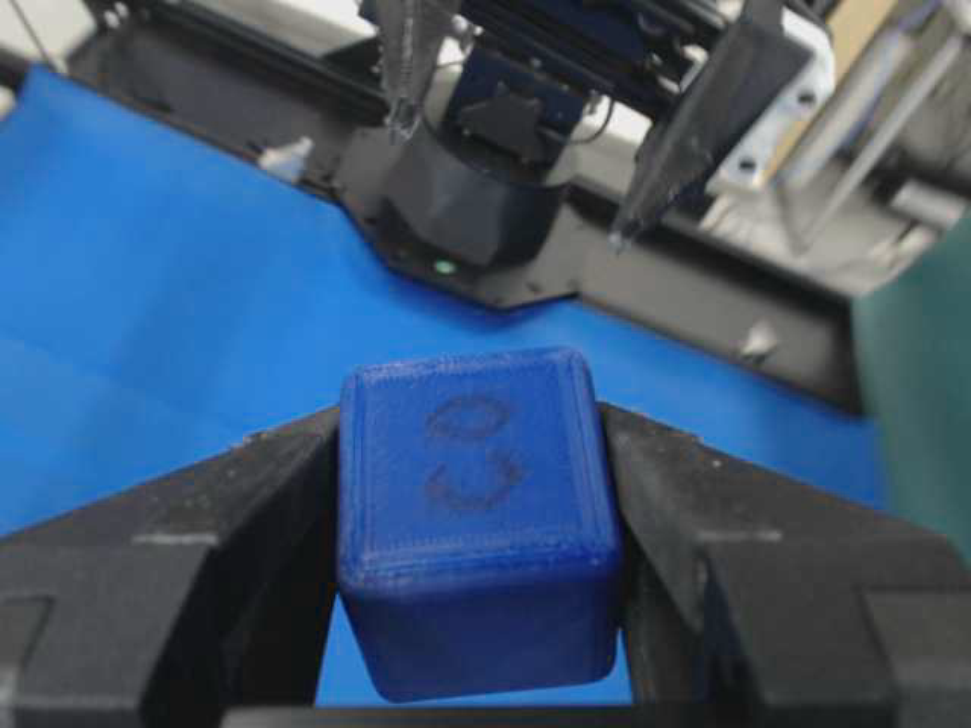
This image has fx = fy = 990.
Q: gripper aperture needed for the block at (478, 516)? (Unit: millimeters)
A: 34 mm
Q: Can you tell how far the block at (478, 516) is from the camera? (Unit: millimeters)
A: 120 mm
